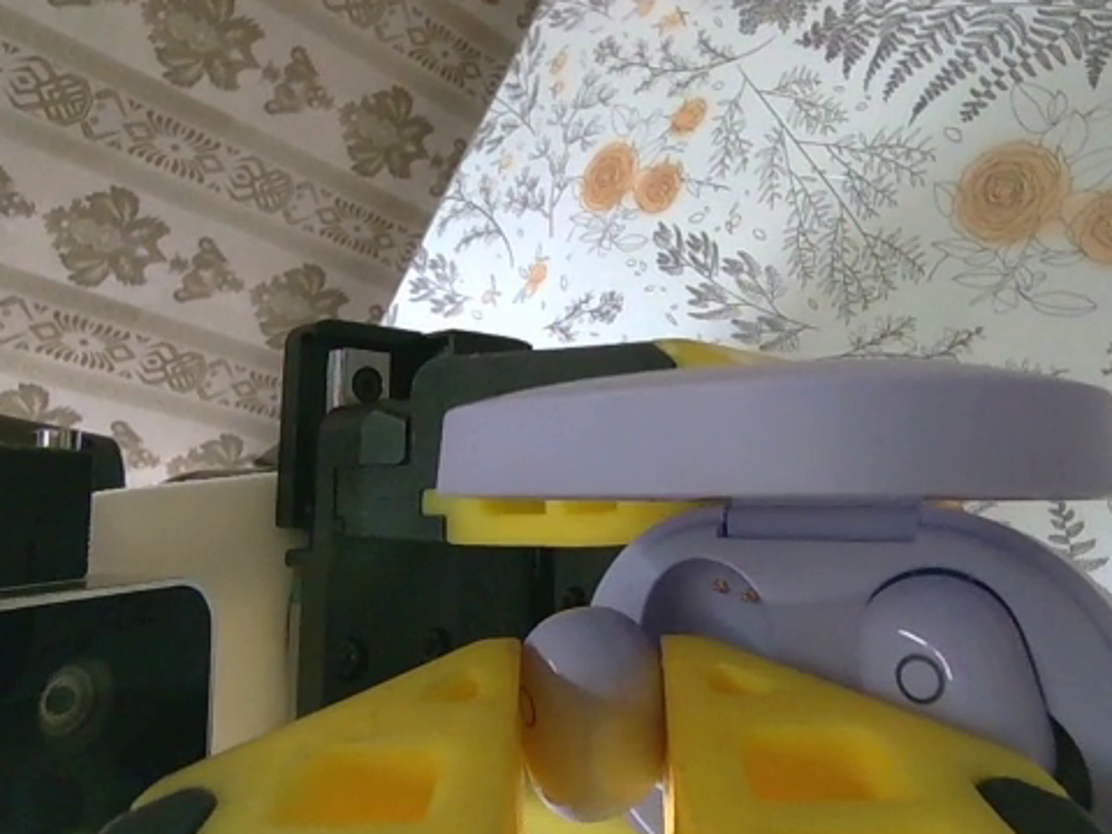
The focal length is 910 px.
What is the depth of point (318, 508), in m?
0.139
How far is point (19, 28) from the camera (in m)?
0.506
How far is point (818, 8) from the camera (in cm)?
41.9
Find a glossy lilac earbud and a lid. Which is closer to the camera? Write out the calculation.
Glossy lilac earbud: pixel (594, 717), depth ≈ 8.1 cm
Lid: pixel (772, 434), depth ≈ 6.0 cm
Depths: 6.0 < 8.1
Closer: lid
